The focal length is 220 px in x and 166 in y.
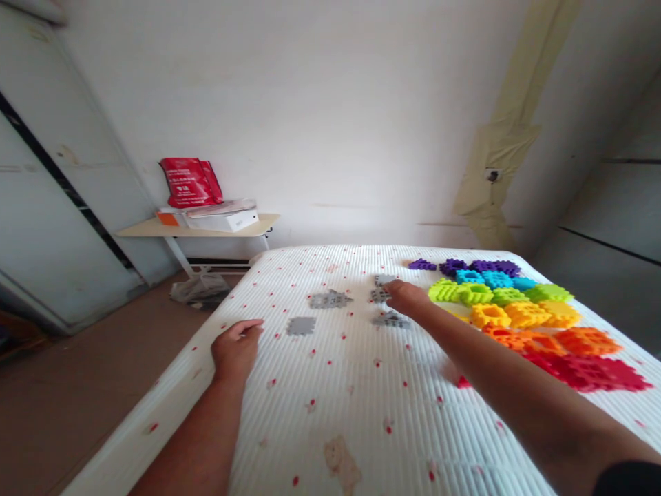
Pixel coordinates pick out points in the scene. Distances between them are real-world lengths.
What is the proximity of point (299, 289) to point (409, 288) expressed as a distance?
0.920 ft

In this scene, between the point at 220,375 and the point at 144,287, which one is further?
the point at 144,287

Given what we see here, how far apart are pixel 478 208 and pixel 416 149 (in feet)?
1.909

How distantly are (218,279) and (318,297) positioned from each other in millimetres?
1059

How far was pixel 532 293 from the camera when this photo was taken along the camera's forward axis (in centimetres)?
44.5

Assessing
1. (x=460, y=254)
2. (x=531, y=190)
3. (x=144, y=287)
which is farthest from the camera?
(x=144, y=287)

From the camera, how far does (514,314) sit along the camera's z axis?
394 mm

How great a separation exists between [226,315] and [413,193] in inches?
50.83

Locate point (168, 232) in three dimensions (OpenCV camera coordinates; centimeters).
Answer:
(-96.7, -12.4, 138.6)

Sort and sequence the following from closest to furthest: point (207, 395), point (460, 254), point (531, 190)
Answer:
point (207, 395), point (460, 254), point (531, 190)

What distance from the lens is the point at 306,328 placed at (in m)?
0.441

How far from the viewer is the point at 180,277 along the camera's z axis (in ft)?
6.182

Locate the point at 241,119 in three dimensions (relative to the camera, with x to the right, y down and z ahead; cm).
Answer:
(-54.2, -104.8, 136.7)

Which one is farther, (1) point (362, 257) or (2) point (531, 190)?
(2) point (531, 190)

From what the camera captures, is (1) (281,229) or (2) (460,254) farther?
(1) (281,229)

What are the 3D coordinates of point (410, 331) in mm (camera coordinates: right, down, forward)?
(156, 215, 412)

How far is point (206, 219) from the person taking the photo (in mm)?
1184

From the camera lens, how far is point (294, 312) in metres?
0.485

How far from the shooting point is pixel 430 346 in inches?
14.92

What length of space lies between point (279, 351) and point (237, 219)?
96.9 cm

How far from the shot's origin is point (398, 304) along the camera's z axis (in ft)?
1.299

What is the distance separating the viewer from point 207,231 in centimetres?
123.7

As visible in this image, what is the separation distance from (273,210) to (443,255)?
1199mm
